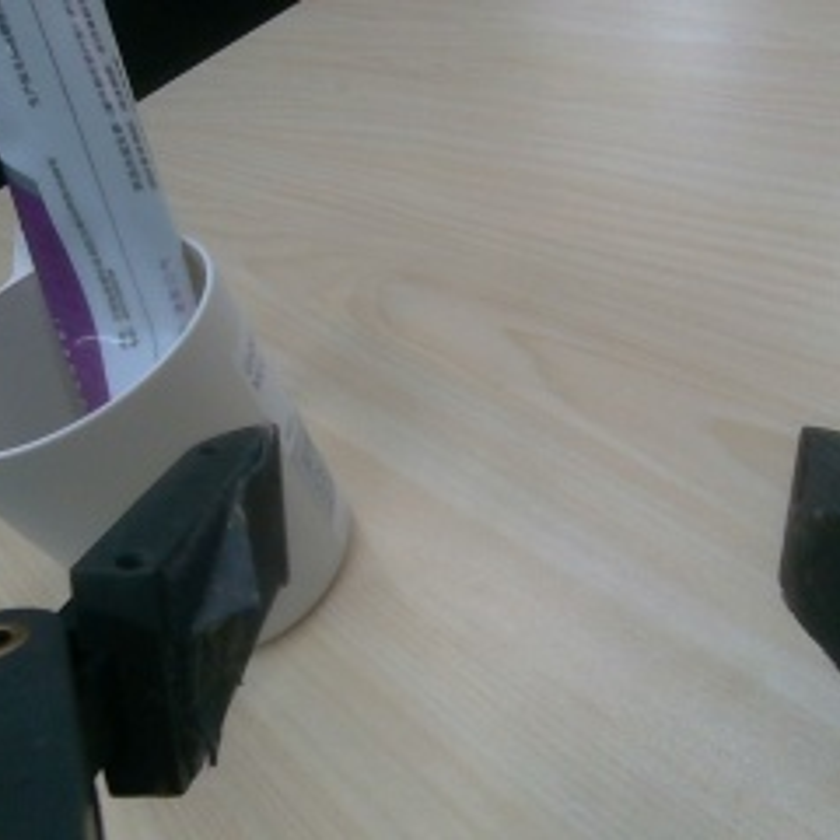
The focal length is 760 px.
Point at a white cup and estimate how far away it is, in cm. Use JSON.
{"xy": [54, 463], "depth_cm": 14.8}
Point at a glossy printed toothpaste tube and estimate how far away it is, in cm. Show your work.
Location: (40, 43)
Edges: (18, 206), (151, 163)
Size in pixels = √((151 − 18)² + (206 − 163)²) = 140 px
Real size ≈ 3.2 cm
Distance = focal length × real size / size in pixels = 760 × 3.2 / 140 = 17.4 cm
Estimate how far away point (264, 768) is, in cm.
19.2
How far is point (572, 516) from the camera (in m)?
0.217
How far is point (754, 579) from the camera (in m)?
0.191
